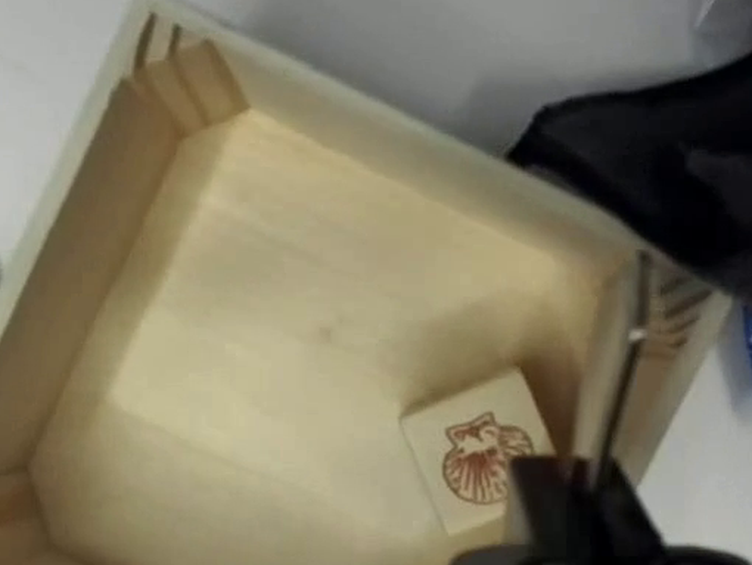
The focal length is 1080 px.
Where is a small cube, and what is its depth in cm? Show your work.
Location: (477, 449)
Edges: (423, 480), (546, 426)
Apparent span = sqrt((546 - 423)**2 + (480 - 426)**2) = 134 px
Physical span ~ 3.0 cm
Distance = focal length * physical span / apparent span = 1080 * 3.0 / 134 = 24.2 cm
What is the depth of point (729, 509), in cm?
27.0
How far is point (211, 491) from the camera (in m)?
0.27
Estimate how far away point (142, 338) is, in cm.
27.2
